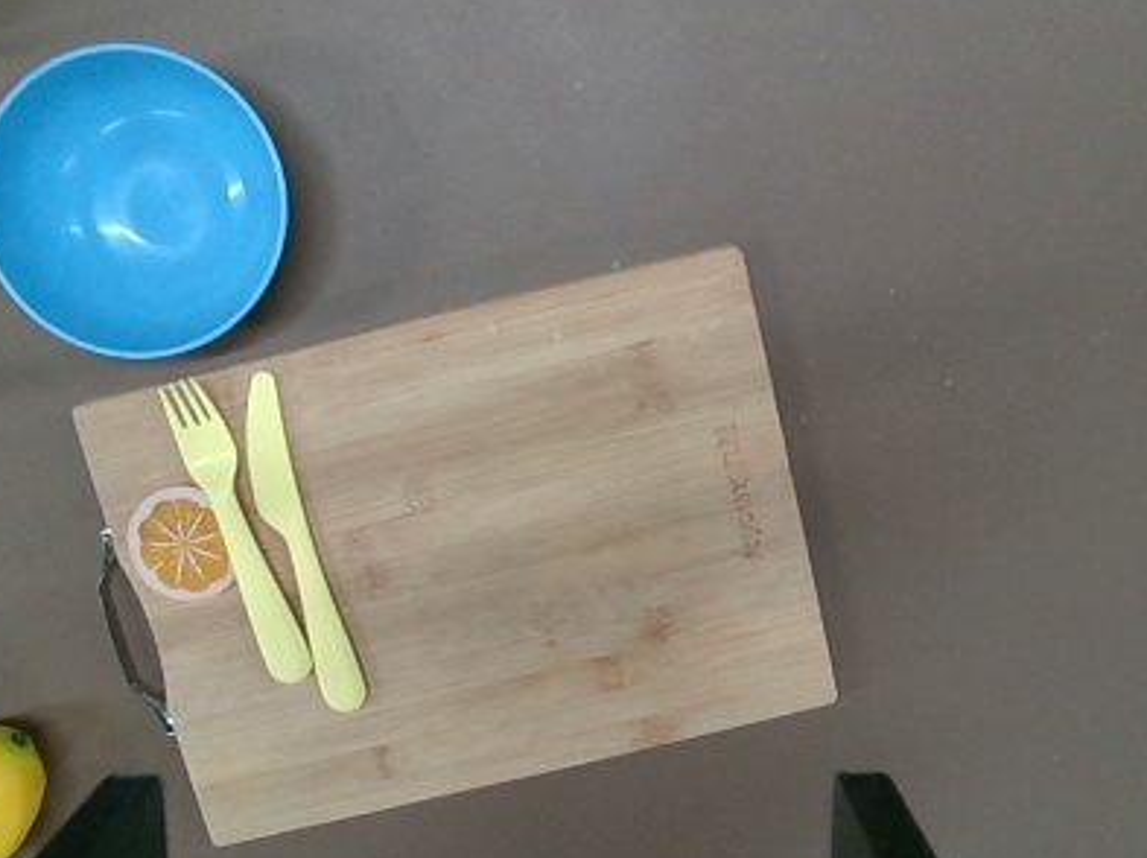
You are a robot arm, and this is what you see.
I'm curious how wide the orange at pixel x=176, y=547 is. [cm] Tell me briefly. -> Something like 4.5 cm.
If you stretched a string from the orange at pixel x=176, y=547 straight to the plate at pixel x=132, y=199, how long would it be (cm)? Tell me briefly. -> Estimated: 16.6 cm.
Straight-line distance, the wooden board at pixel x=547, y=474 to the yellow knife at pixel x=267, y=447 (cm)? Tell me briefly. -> Around 13.4 cm.
